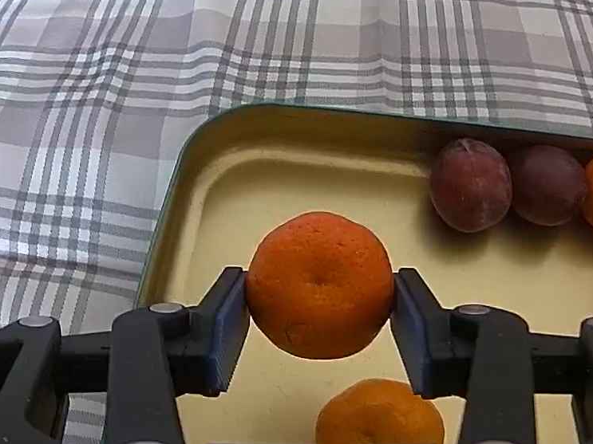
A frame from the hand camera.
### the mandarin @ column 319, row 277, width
3.6 cm

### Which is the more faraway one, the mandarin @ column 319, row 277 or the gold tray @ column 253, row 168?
the gold tray

